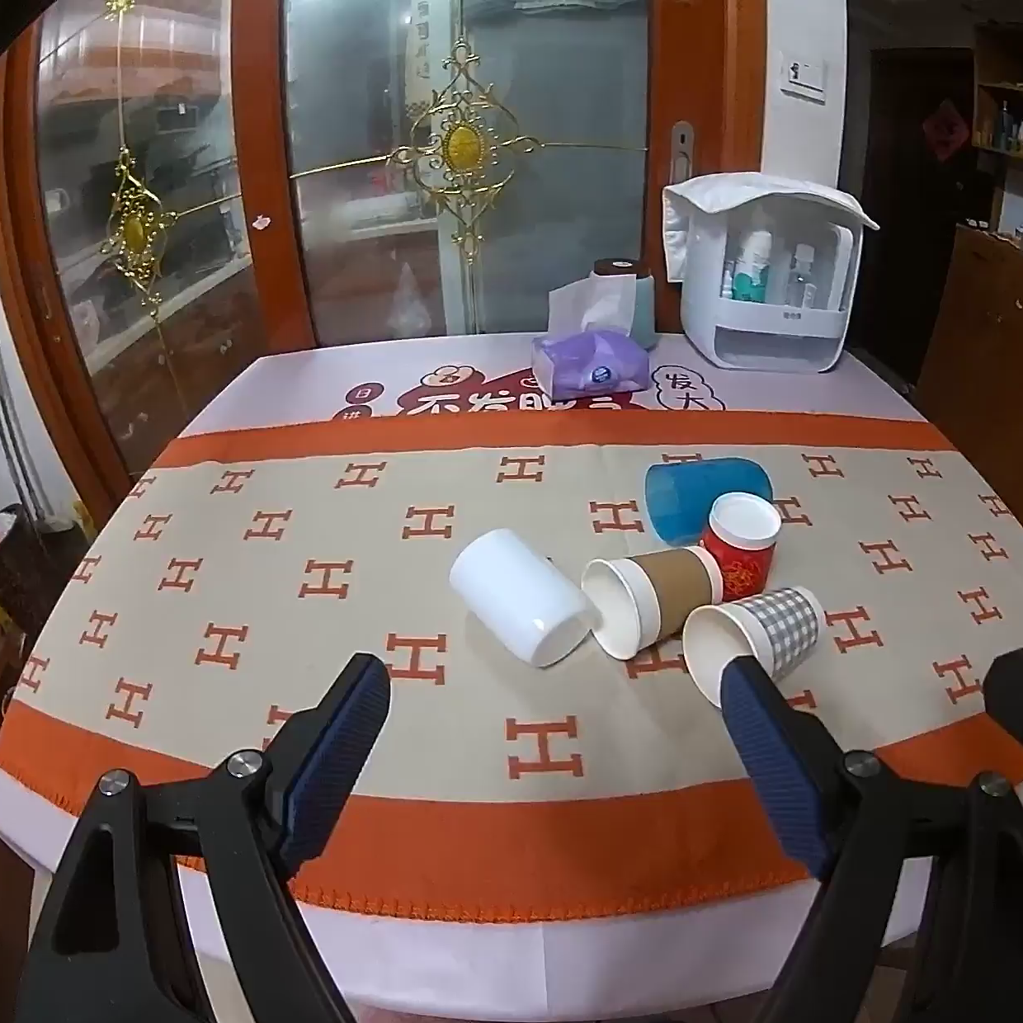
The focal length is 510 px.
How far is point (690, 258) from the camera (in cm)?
70.5
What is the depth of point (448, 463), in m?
0.533
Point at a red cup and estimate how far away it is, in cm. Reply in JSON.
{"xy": [740, 540], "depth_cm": 34.0}
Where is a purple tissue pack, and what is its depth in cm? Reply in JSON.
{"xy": [589, 362], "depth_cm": 62.2}
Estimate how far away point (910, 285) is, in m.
2.327
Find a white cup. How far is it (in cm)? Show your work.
Pixel: (520, 595)
Endpoints: (466, 546), (575, 648)
Size in pixels = sqrt((575 - 466)^2 + (648 - 546)^2) = 149 px
Actual size ≈ 10.5 cm
Depth = focal length * actual size / size in pixels = 510 * 10.5 / 149 = 35.9 cm
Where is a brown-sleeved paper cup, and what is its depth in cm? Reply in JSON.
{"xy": [651, 591], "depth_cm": 31.9}
